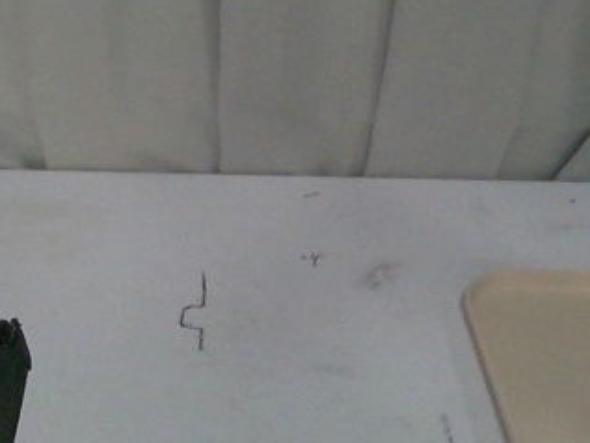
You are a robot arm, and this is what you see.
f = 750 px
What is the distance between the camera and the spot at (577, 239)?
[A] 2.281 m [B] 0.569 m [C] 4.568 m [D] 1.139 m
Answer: B
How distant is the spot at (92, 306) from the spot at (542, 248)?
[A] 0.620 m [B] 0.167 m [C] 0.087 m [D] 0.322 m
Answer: D
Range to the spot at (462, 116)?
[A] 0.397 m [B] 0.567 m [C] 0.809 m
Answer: B
